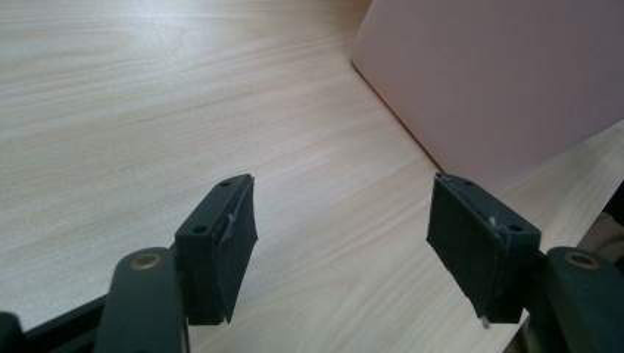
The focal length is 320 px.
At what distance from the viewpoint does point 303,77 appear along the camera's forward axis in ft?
0.693

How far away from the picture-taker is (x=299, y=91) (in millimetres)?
203

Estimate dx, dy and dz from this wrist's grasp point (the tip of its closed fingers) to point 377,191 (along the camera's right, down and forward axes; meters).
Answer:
(0.028, 0.003, 0.070)

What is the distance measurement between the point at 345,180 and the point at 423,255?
0.058 meters

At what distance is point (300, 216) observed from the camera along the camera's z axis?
15.8 cm

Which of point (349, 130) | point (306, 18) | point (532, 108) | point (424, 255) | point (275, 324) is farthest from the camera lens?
point (306, 18)

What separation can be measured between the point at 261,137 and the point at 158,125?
5.1 centimetres

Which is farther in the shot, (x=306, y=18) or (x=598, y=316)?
(x=306, y=18)

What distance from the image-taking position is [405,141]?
21.4 cm

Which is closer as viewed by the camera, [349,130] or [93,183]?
[93,183]

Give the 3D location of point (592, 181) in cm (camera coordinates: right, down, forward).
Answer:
(24.2, 0.5, 27.1)

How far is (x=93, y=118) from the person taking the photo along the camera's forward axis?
0.146m

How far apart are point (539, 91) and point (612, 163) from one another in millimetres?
243

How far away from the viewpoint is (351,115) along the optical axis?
0.682 ft

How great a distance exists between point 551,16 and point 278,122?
0.134m

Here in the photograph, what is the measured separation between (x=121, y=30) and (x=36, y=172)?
96 millimetres

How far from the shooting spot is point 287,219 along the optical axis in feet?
0.506

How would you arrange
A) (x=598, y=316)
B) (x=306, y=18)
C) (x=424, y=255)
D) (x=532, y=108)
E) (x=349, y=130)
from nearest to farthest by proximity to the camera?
(x=598, y=316)
(x=532, y=108)
(x=424, y=255)
(x=349, y=130)
(x=306, y=18)

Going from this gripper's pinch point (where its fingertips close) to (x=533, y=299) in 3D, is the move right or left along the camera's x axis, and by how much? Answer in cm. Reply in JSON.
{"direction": "right", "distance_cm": 3.6}

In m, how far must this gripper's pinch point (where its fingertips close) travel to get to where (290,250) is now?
0.049

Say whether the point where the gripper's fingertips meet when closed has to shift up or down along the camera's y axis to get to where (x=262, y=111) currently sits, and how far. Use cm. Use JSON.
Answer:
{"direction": "up", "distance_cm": 4.4}

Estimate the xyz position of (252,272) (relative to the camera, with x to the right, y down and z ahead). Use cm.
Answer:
(-2.5, 4.1, 13.6)

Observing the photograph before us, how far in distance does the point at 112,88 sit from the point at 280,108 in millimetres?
87

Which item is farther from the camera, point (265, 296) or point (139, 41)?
point (139, 41)

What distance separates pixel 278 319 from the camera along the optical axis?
0.130 meters

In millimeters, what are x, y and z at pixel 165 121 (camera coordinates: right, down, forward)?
(-72, -27, 159)

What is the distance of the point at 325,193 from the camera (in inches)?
6.70
